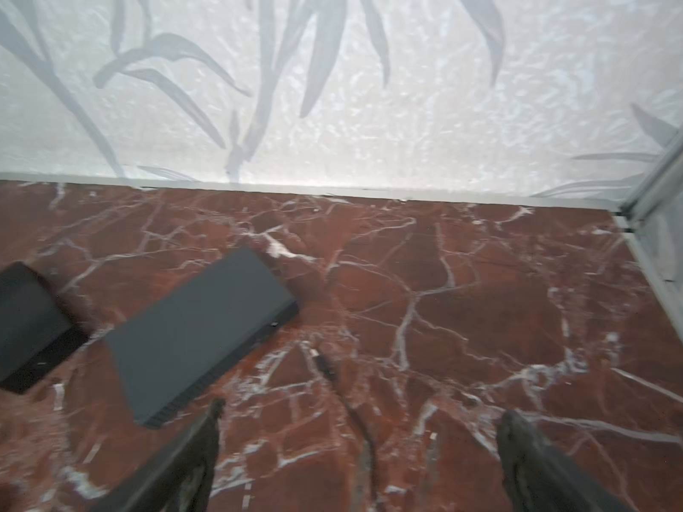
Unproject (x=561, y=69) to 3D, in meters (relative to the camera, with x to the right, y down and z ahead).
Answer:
(0.244, -0.193, 0.308)

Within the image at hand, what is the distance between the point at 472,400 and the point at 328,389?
13.2 centimetres

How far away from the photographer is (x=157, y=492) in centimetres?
6.7

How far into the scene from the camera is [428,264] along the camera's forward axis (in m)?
0.344

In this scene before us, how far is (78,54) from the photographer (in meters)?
0.383

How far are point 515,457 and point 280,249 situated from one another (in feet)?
1.077

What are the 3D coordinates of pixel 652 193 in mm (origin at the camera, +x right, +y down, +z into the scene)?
(417, -79, 366)

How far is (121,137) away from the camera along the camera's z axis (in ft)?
1.523

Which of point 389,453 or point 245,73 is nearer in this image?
point 389,453

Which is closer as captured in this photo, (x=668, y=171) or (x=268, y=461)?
(x=268, y=461)

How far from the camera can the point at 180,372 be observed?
266 millimetres

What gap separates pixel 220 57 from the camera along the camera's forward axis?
0.358 meters

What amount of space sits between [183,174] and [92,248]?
16.8 centimetres

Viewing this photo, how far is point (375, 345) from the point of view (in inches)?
11.46

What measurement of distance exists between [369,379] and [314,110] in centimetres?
31.8

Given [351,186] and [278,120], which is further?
[351,186]

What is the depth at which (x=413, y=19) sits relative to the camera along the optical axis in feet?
0.985
